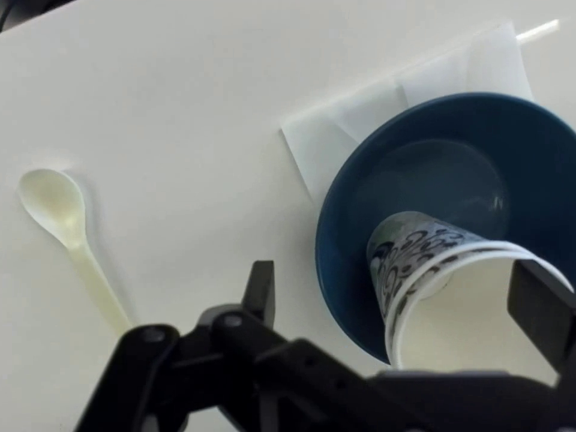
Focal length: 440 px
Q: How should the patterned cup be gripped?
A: Gently, so it isn't crushed
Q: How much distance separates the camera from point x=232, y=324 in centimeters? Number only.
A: 11.3
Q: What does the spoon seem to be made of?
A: Pale plastic
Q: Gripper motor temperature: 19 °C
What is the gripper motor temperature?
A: 19 °C
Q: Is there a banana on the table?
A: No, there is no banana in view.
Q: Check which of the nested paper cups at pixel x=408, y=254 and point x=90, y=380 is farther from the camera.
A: point x=90, y=380
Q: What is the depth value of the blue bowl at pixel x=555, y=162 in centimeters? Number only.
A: 26.0
